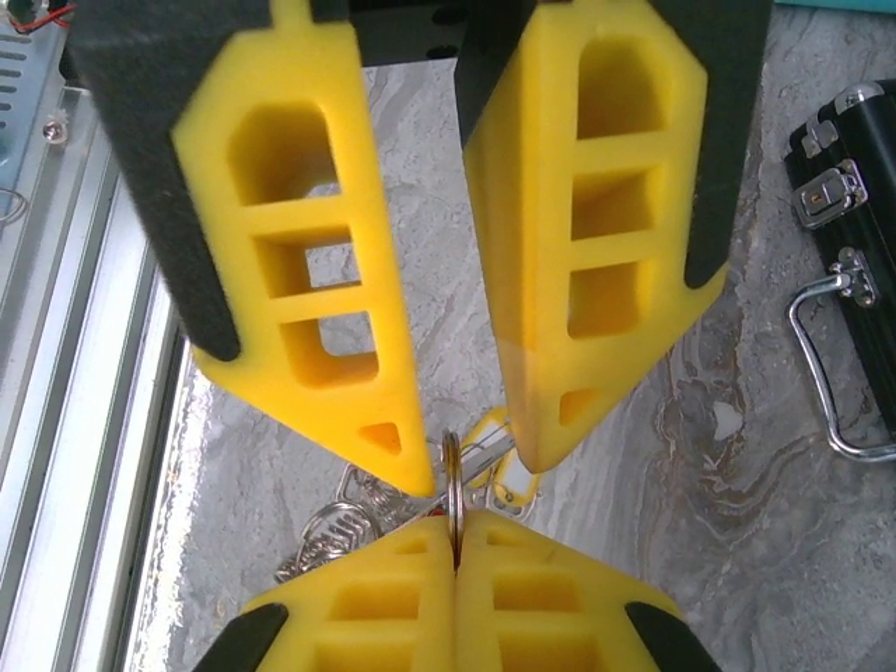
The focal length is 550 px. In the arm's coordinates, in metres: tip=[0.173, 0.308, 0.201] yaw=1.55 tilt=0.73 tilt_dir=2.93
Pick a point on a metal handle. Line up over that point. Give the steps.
Metal handle: at (835, 283)
Going straight down, the gripper lands at: (392, 510)
Gap right in the picture ~ 0.244 m
Gap up in the picture ~ 0.116 m
Picture right, in the arm's axes = (cos(yaw), sin(yaw)) = (cos(1.55), sin(1.55)) = (0.021, 1.000)
Picture up, in the arm's axes = (-sin(yaw), cos(yaw)) = (-1.000, 0.021)
Move = gap right * picture right + gap up * picture up = 0.244 * (0.021, 1.000) + 0.116 * (-1.000, 0.021) = (-0.111, 0.246) m
New position = tip + move = (0.173, 0.308) + (-0.111, 0.246) = (0.062, 0.554) m
Length of the move = sqrt((-0.111)**2 + 0.246**2) = 0.270 m
Lined up to begin with (within 0.02 m)? 0.270 >= 0.02, so no
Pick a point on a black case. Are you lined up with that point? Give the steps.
Black case: at (842, 157)
Going straight down, the gripper lands at: (392, 510)
Gap right in the picture ~ 0.244 m
Gap up in the picture ~ 0.183 m
Picture right, in the arm's axes = (cos(yaw), sin(yaw)) = (cos(1.55), sin(1.55)) = (0.021, 1.000)
Picture up, in the arm's axes = (-sin(yaw), cos(yaw)) = (-1.000, 0.021)
Move = gap right * picture right + gap up * picture up = 0.244 * (0.021, 1.000) + 0.183 * (-1.000, 0.021) = (-0.178, 0.248) m
New position = tip + move = (0.173, 0.308) + (-0.178, 0.248) = (-0.005, 0.556) m
Length of the move = sqrt((-0.178)**2 + 0.248**2) = 0.305 m
Lined up (within 0.02 m)? 0.305 >= 0.02, so no
